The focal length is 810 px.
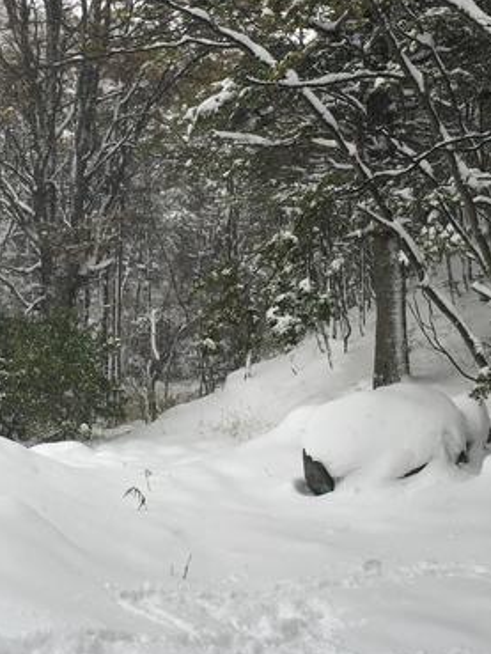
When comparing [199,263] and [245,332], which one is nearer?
[245,332]

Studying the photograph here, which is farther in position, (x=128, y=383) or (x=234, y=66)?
(x=128, y=383)

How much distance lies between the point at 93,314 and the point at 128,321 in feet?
8.93

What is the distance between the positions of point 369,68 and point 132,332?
18934 millimetres

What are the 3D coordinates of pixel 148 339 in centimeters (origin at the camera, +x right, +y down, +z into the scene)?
(-293, 36, 2425)

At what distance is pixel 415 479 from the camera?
26.6 ft

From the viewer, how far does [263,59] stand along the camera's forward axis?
19.8 ft

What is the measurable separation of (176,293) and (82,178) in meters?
11.9

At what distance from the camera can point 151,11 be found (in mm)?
7118

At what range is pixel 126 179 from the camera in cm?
1507

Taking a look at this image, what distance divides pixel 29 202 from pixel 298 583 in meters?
11.0

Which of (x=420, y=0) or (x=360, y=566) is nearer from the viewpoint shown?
(x=360, y=566)

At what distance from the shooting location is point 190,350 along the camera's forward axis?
26.0 metres

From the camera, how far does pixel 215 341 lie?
320 inches

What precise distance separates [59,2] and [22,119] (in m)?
3.15

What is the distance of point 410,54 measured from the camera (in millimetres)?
8271

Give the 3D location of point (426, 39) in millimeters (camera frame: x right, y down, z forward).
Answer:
(1533, -2447, 6907)

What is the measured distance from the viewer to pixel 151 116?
44.6ft

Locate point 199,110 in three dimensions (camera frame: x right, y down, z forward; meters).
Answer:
(-0.44, -2.03, 7.55)

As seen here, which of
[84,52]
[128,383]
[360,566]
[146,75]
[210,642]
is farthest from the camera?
[128,383]

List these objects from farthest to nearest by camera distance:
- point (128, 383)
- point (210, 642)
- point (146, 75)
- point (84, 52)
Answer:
1. point (128, 383)
2. point (146, 75)
3. point (84, 52)
4. point (210, 642)

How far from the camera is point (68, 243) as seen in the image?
1279cm

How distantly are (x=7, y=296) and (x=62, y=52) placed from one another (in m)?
12.2
